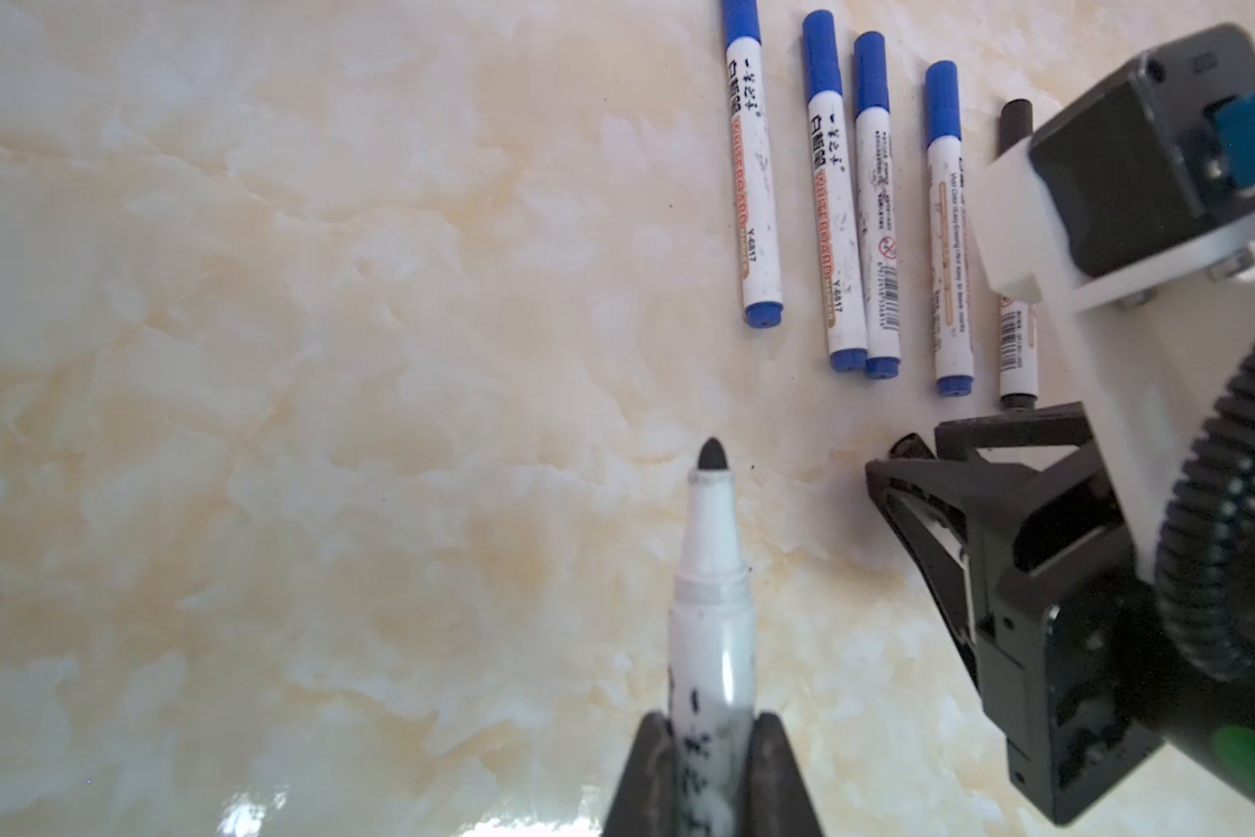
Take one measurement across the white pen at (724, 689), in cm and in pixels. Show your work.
True size ≈ 1.2 cm
Edge pixels: (670, 689), (754, 689)
Size in pixels = 754 - 670 = 84 px
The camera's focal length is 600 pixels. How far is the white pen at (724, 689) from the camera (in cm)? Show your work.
Distance = focal length * true size / size in pixels = 600 * 1.2 / 84 = 8.6 cm
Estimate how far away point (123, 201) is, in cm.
16.2
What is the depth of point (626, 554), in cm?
19.1
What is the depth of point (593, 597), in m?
0.186
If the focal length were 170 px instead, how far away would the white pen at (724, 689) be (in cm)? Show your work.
Distance = focal length * true size / size in pixels = 170 * 1.2 / 84 = 2.4 cm
